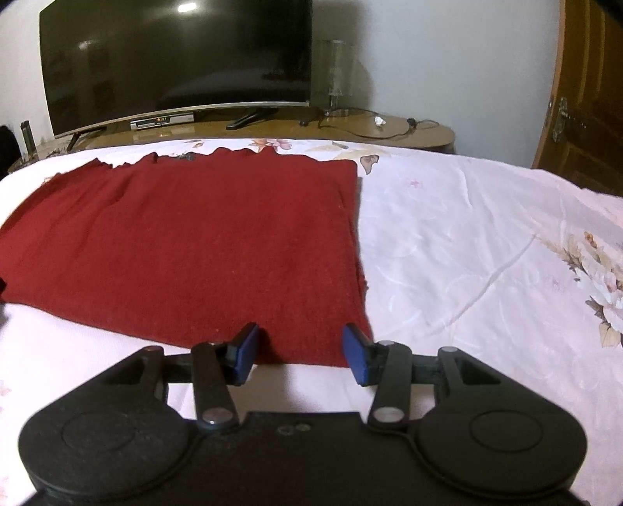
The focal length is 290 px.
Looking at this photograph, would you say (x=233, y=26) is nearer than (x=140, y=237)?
No

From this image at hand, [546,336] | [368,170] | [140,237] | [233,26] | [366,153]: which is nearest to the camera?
[546,336]

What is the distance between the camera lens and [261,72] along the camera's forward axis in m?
0.736

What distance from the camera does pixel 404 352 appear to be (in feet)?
0.303

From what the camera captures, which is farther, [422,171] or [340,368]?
[422,171]

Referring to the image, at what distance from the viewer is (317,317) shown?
16.4cm

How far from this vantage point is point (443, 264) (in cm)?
21.5

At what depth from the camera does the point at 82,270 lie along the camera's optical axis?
0.604 ft

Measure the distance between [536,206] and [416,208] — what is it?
0.218 metres

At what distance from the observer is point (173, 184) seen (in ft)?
0.912

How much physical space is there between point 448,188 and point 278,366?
11.80 inches

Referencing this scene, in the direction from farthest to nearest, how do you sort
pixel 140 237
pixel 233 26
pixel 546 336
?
pixel 233 26
pixel 140 237
pixel 546 336

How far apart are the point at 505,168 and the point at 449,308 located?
0.404 meters

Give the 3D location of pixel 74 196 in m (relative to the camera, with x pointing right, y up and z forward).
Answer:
(-0.289, 0.083, 0.276)

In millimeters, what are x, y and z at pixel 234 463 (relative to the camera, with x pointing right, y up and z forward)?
(-12, -36, 42)

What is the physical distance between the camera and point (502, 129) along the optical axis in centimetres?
91.3

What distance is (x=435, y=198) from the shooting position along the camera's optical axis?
30.0 cm

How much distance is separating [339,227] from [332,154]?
0.203m

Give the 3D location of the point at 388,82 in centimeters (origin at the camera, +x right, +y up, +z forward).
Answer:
(32.5, 67.8, 91.3)

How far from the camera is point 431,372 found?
0.277 ft

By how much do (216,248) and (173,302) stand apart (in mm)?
54

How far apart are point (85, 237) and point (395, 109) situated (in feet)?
3.633
